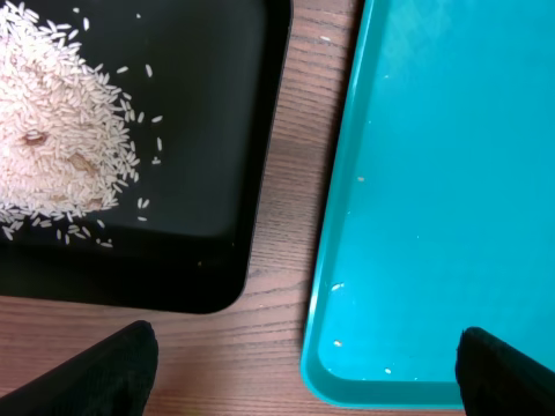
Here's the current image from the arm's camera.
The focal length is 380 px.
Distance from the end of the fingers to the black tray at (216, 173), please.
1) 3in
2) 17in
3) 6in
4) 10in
3
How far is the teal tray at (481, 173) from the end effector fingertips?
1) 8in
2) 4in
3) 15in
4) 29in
1
